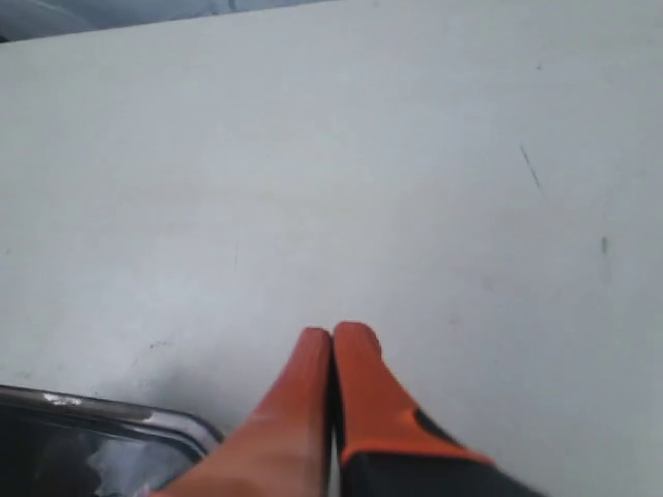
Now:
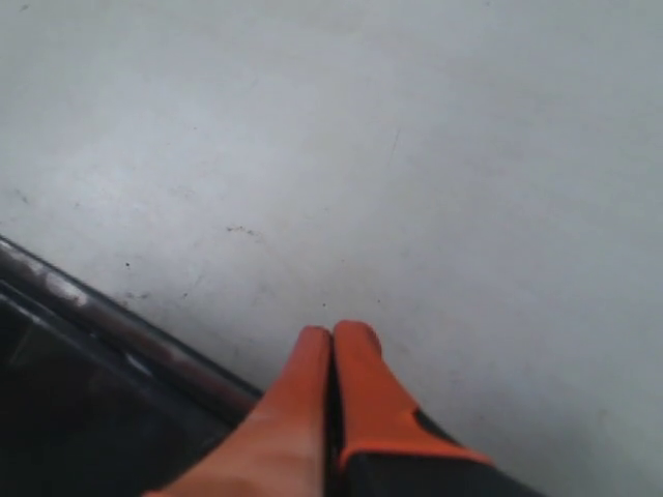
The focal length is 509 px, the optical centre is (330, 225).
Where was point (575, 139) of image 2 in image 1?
[318, 219]
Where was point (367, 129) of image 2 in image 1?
[209, 255]
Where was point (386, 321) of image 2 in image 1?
[243, 366]
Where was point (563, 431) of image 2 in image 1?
hidden
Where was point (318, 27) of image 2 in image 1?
[171, 206]
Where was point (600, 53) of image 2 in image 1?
[320, 167]
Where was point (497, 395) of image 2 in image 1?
hidden
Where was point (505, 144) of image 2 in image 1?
[284, 236]
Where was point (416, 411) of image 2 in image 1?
on the gripper
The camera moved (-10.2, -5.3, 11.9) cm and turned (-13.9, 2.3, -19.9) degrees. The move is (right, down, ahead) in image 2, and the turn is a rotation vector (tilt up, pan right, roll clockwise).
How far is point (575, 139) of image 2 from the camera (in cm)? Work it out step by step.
Match in image 1: (318, 219)
Lens distortion: small
Without the rotation = (318, 219) rotated by (13.9, -2.3, 19.9) degrees = (322, 88)
Parallax in x = 322 - 575 = -253 px
Pixels from centre = 322 - 330 = -8 px
Depth = (focal length * move right - pixels from centre * move ahead) / parallax = (509 * (-10.2) - (-8) * 11.9) / (-253) = (-5191.8 - (-95.2)) / (-253) = -5096.6 / (-253) = 20.1 cm
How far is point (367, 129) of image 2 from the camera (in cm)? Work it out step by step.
Match in image 1: (209, 255)
Lens distortion: small
Without the rotation = (209, 255) rotated by (13.9, -2.3, 19.9) degrees = (203, 84)
Parallax in x = 203 - 367 = -164 px
Pixels from centre = 203 - 330 = -127 px
Depth = (focal length * move right - pixels from centre * move ahead) / parallax = (509 * (-10.2) - (-127) * 11.9) / (-164) = (-5191.8 - (-1511.3)) / (-164) = -3680.5 / (-164) = 22.4 cm
